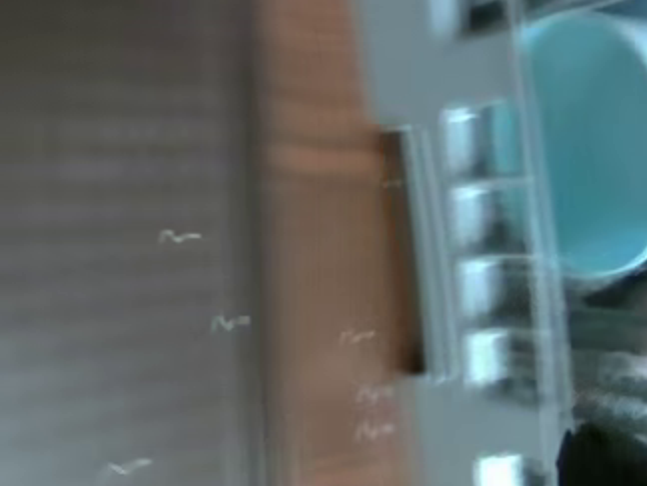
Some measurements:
Operator: depth of the point at [146, 155]
Robot: 294 mm
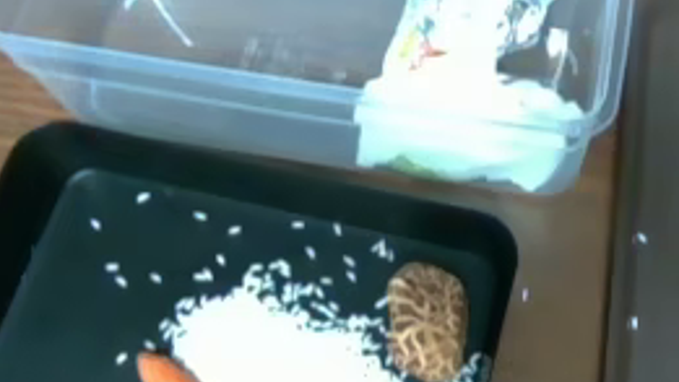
Operator: depth of the point at [659, 110]
Robot: 477 mm
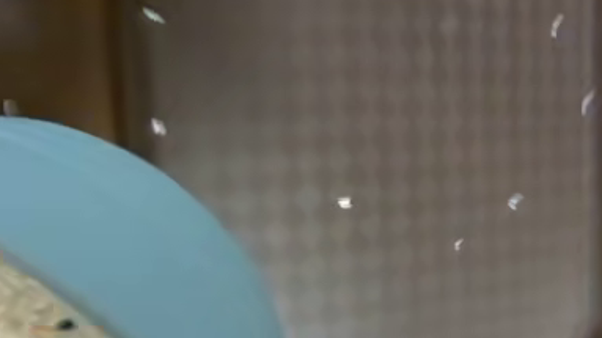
Operator: depth of the point at [343, 285]
Robot: 266 mm
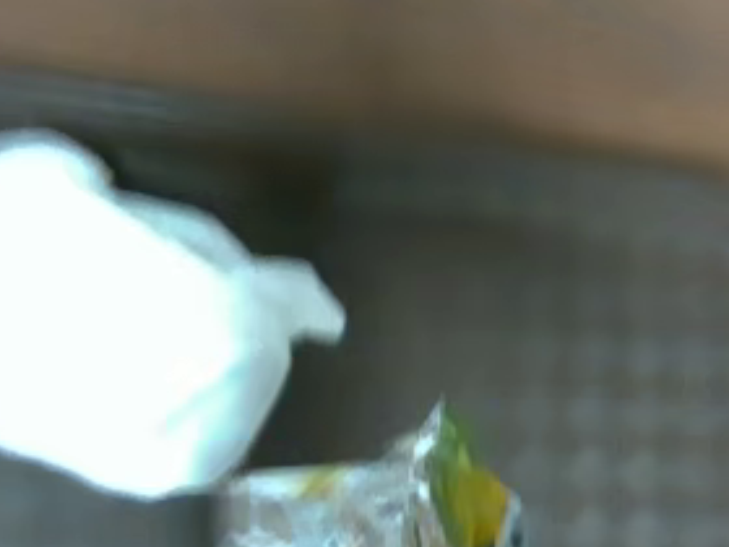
Operator: depth of the point at [680, 418]
Robot: 249 mm
